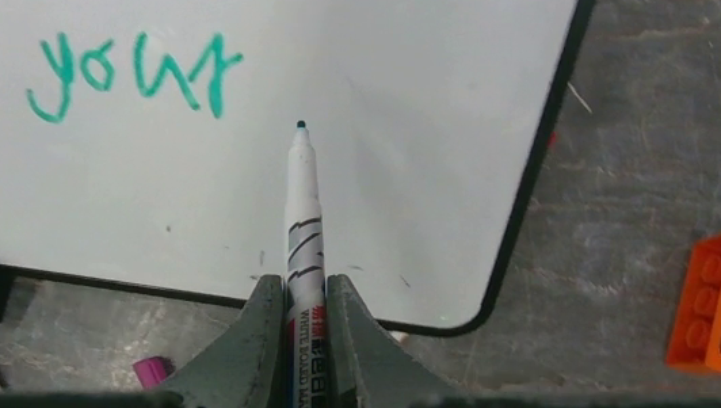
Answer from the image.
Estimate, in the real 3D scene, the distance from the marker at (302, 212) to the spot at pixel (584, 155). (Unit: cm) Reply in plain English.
The distance is about 20.9cm.

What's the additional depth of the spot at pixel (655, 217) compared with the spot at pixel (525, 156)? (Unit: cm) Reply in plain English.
by 8.8cm

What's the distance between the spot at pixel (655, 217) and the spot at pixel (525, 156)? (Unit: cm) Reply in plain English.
They're about 12.7cm apart.

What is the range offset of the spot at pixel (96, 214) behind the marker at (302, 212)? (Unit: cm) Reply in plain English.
Something like 9.1cm.

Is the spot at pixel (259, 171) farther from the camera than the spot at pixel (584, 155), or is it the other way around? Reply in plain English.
The spot at pixel (584, 155), it's more distant.

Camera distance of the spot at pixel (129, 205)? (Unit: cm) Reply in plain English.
23.8cm or so.

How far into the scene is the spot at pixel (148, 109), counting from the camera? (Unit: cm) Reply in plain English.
I'd estimate 21.3cm.

